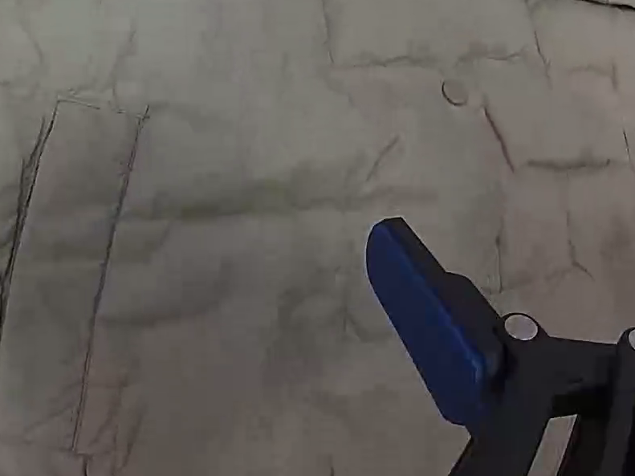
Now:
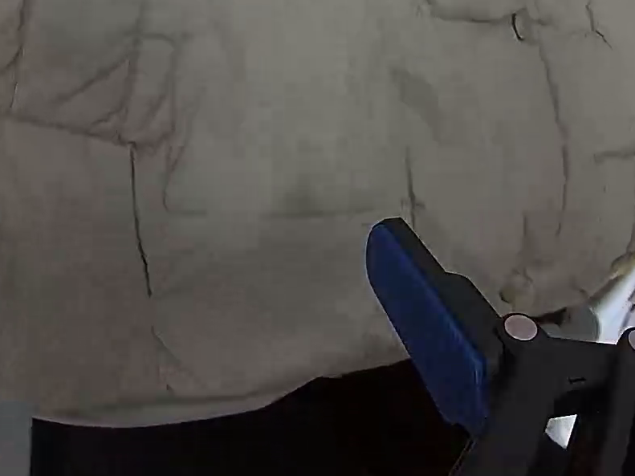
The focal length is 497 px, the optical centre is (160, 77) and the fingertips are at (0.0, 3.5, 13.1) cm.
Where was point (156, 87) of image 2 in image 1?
[100, 419]
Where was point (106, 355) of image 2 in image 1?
out of view
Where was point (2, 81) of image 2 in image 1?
out of view
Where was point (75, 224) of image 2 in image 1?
out of view
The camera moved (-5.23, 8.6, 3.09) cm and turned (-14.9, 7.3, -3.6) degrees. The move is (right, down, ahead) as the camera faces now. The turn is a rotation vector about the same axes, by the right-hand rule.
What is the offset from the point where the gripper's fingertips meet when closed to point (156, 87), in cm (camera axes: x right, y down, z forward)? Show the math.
In image 1: (100, 419)
Lens distortion: too large to triangulate
Depth ≈ 15.6 cm
Right of the camera = (x - centre x) * depth / focal length = (156 - 160) * 15.6 / 497 = -0.1 cm
Down from the camera = (y - centre y) * depth / focal length = (87 - 77) * 15.6 / 497 = 0.3 cm
Offset = (right, down, depth) - fingertips = (-0.1, 0.3, 15.6) - (0.0, 3.5, 13.1) = (-0.1, -3.2, 2.5) cm
Between the fingers? no
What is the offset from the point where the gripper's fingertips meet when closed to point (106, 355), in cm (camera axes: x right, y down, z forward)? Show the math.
In image 1: out of view, so can't triangulate
Depth ≈ 14.1 cm
Right of the camera ≈ -1.7 cm
Down from the camera ≈ 8.9 cm
Offset = (right, down, depth) - fingertips = (-1.7, 8.9, 14.1) - (0.0, 3.5, 13.1) = (-1.7, 5.4, 1.0) cm
Between the fingers? no
